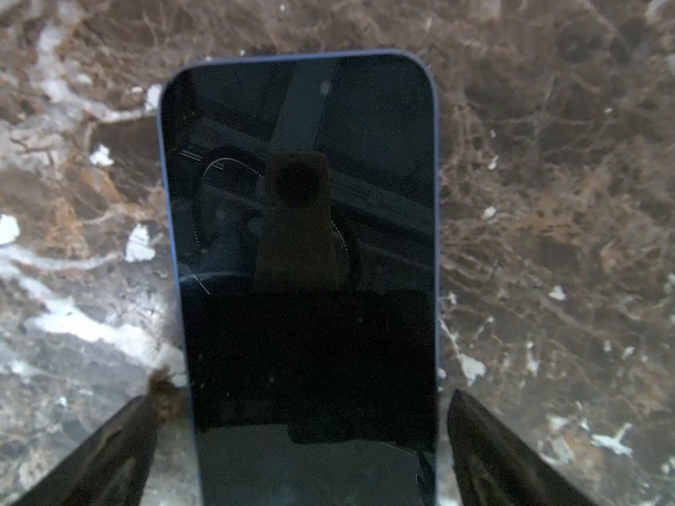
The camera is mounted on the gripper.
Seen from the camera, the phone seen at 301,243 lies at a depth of 9.2 centimetres.
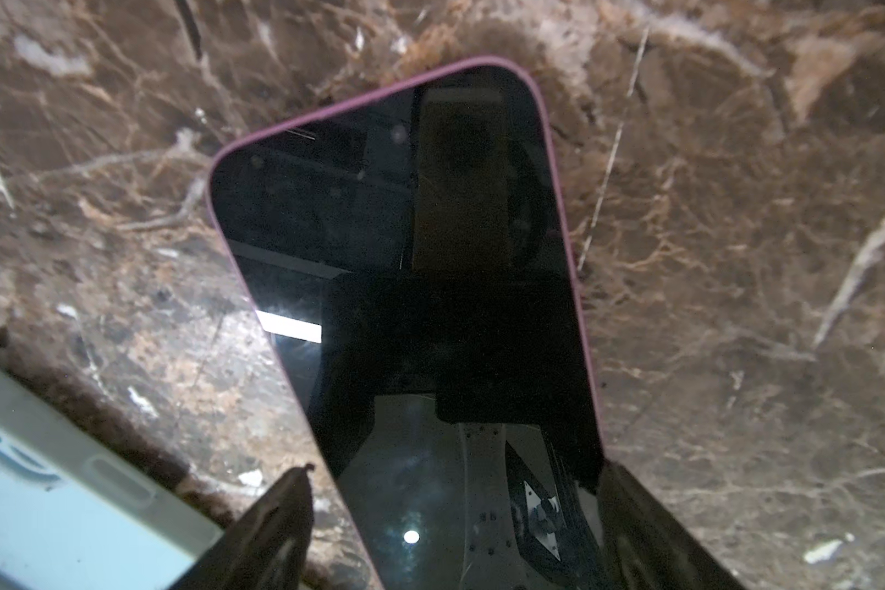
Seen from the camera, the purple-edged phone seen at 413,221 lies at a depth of 8.1 centimetres.
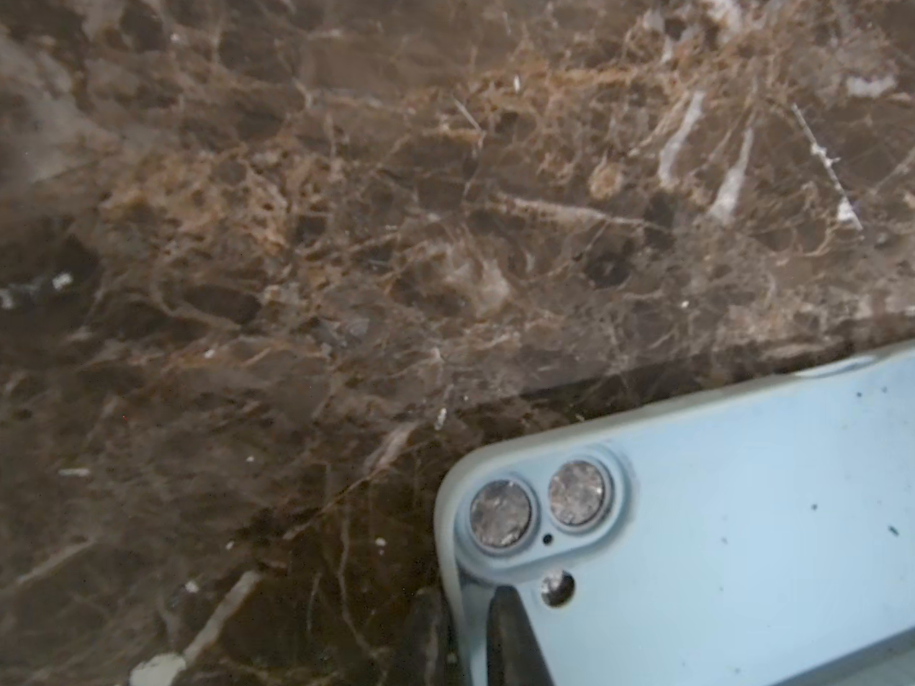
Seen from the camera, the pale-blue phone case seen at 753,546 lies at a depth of 11.4 centimetres.
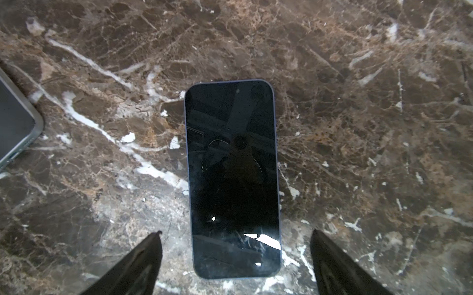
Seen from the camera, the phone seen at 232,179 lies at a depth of 13.6 centimetres.
